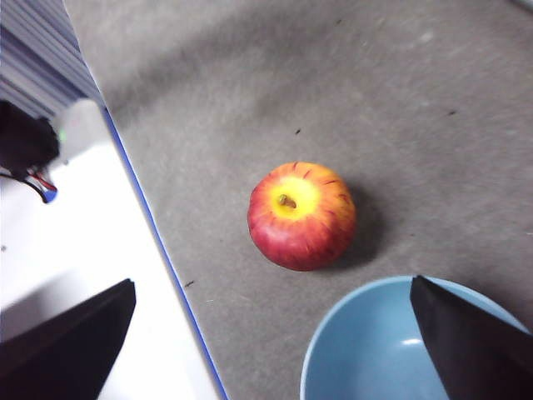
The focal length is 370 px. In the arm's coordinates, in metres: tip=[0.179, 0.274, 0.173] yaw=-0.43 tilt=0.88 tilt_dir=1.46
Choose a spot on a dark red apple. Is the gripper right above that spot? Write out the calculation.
Dark red apple: pixel (301, 215)
Going straight down, the gripper lands at: (339, 329)
Offset right in the image ~ -0.016 m
Offset up in the image ~ 0.065 m
Image right, in the arm's axes = (cos(yaw), sin(yaw)) = (cos(-0.43), sin(-0.43)) = (0.909, -0.417)
Image up, in the arm's axes = (-sin(yaw), cos(yaw)) = (0.417, 0.909)
Move = offset right * image right + offset up * image up = -0.016 * (0.909, -0.417) + 0.065 * (0.417, 0.909) = (0.013, 0.066) m
Target = tip + move = (0.179, 0.274) + (0.013, 0.066) = (0.192, 0.340) m
Distance to move = sqrt(0.013**2 + 0.066**2) = 0.067 m
Lined up (within 0.02 m)? 0.067 >= 0.02, so no
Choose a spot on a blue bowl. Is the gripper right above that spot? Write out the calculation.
Blue bowl: pixel (366, 350)
Going straight down, the gripper lands at: (339, 329)
Offset right in the image ~ 0.010 m
Offset up in the image ~ -0.010 m
Image right, in the arm's axes = (cos(yaw), sin(yaw)) = (cos(-0.43), sin(-0.43)) = (0.909, -0.417)
Image up, in the arm's axes = (-sin(yaw), cos(yaw)) = (0.417, 0.909)
Move = offset right * image right + offset up * image up = 0.010 * (0.909, -0.417) + (-0.010) * (0.417, 0.909) = (0.005, -0.013) m
Target = tip + move = (0.179, 0.274) + (0.005, -0.013) = (0.184, 0.261) m
Distance to move = sqrt(0.005**2 + (-0.013)**2) = 0.014 m
Lined up (within 0.02 m)? 0.014 < 0.02, so yes
